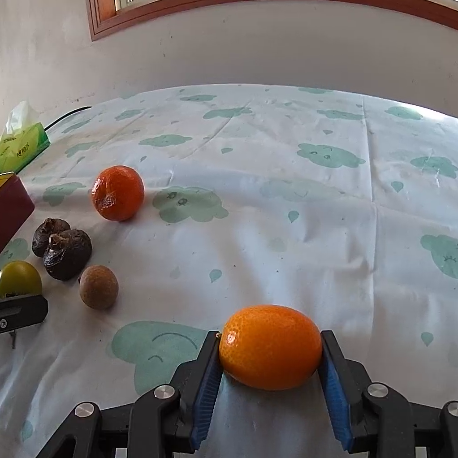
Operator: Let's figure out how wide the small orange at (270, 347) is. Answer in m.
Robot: 0.040m.
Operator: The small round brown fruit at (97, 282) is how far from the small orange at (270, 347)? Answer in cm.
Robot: 10.3cm.
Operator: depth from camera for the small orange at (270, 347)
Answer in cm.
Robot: 9.7cm.
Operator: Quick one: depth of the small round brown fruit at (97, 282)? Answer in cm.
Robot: 13.1cm.
